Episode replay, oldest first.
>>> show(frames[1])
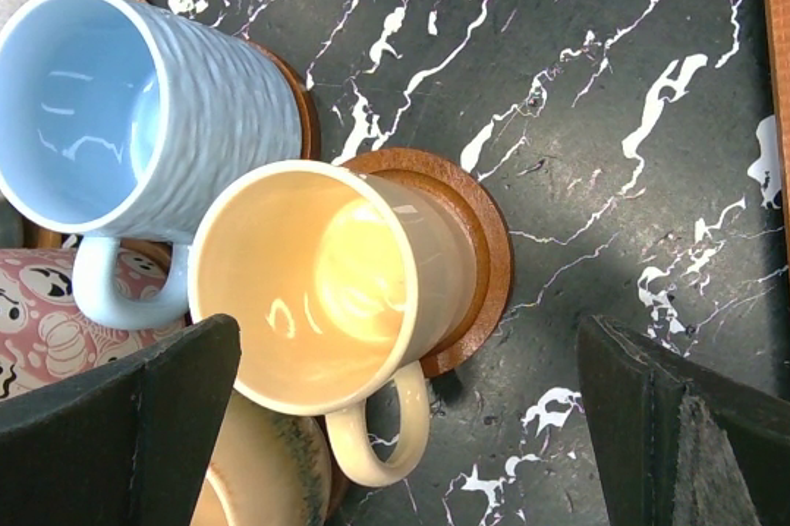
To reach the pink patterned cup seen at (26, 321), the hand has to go left.
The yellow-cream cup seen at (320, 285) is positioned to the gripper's left.
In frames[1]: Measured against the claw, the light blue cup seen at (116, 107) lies left.
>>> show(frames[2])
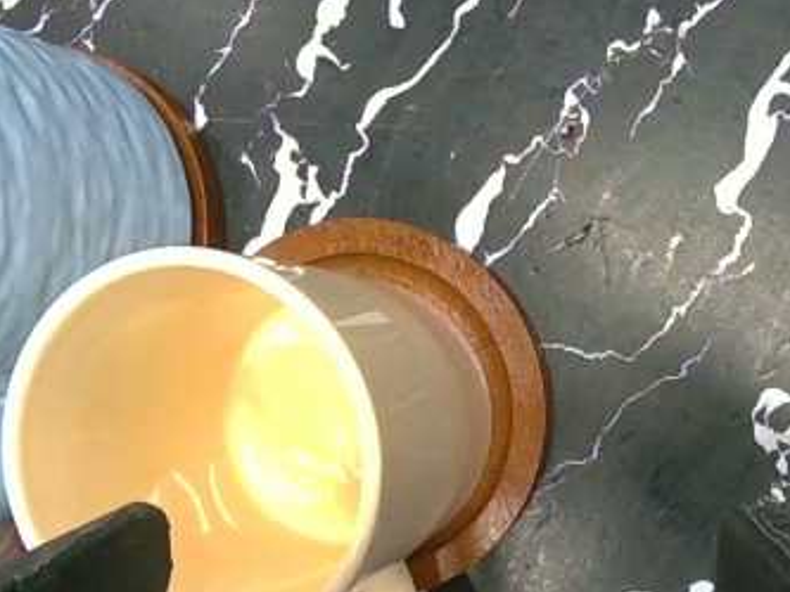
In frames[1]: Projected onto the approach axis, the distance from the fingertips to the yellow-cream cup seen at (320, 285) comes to 5.5 cm.
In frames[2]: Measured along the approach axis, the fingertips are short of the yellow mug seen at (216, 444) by 5.4 cm.
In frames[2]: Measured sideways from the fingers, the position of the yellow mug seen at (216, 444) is 5.6 cm left.
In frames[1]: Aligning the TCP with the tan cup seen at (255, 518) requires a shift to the left.
